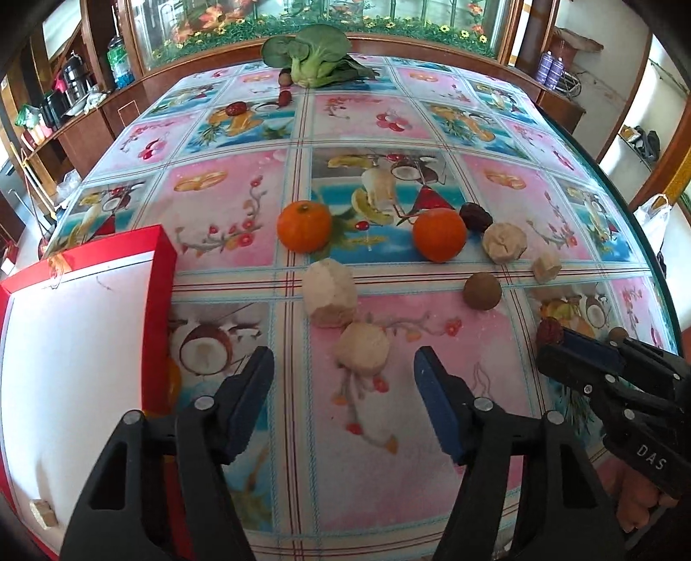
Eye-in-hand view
Q: what is distance of the brown round fruit near x=482, y=291 to the camera
Options: 0.033m | 0.267m | 0.133m | 0.066m
A: 0.133m
Q: what is distance of the red tray near x=160, y=276 to the camera
Options: 0.254m | 0.127m
A: 0.127m
Q: what is distance of the pale root chunk near x=361, y=347 to the camera
Options: 0.196m | 0.121m
A: 0.121m
Q: what is distance of the green leafy vegetable near x=311, y=56 to the camera
Options: 0.257m | 0.057m | 0.121m
A: 0.257m
Q: what is distance of the surface at x=395, y=206 to the camera
Options: 0.024m | 0.181m | 0.048m | 0.093m
A: 0.181m
Q: what is distance of the surface at x=298, y=162 to the camera
Options: 0.204m | 0.359m
A: 0.204m
Q: How much larger is the depth of the surface at x=489, y=102 than that of the surface at x=484, y=301?
Options: 0.322m | 0.517m | 0.201m | 0.831m
A: 0.201m
Q: As seen in the photo, which lies farther from the camera: the surface at x=448, y=233 or the surface at x=353, y=197?
Options: the surface at x=353, y=197 | the surface at x=448, y=233
A: the surface at x=353, y=197
